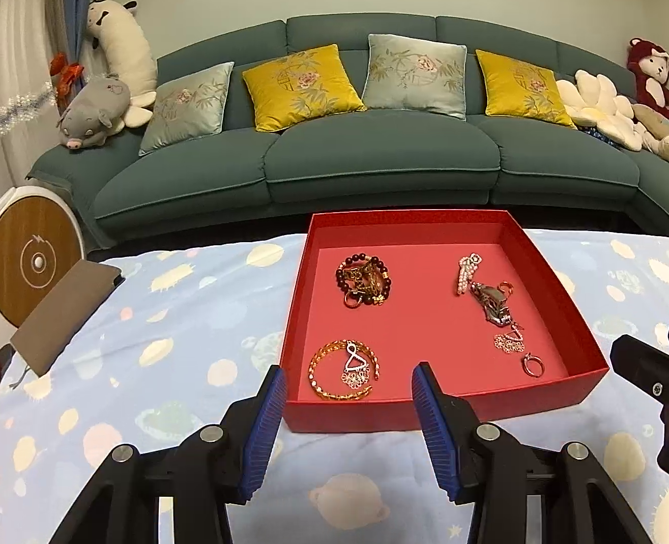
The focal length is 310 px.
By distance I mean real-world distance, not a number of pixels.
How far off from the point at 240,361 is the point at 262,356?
2.1 centimetres

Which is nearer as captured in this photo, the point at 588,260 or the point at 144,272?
the point at 588,260

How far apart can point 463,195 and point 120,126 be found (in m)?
1.401

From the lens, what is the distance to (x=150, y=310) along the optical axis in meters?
0.335

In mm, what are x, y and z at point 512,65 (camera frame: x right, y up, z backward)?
(767, 945, -1018)

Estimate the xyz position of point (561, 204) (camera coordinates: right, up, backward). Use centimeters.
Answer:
(78.1, 25.2, -87.3)

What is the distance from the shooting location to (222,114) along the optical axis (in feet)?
3.693

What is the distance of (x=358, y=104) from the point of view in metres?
1.112

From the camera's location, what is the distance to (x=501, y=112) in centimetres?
103.6

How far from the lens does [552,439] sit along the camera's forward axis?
0.170m

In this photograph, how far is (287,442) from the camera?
0.204 m

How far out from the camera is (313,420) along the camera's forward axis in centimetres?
19.3

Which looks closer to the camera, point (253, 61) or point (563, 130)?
point (563, 130)

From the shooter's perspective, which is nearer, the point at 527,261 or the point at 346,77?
the point at 527,261

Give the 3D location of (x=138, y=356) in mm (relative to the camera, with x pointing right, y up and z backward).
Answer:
(-210, -85, -279)

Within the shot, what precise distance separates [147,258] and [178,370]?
25.7cm

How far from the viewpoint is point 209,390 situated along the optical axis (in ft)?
0.805

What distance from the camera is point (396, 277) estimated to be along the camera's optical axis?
0.340m

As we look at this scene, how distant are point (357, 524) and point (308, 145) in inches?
35.94

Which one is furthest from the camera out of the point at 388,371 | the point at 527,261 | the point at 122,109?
the point at 122,109

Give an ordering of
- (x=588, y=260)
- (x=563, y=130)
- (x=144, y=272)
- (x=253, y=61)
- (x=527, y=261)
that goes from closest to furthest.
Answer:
(x=527, y=261) → (x=588, y=260) → (x=144, y=272) → (x=563, y=130) → (x=253, y=61)

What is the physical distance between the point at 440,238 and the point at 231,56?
1442 millimetres

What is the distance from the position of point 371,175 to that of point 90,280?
72.6 centimetres
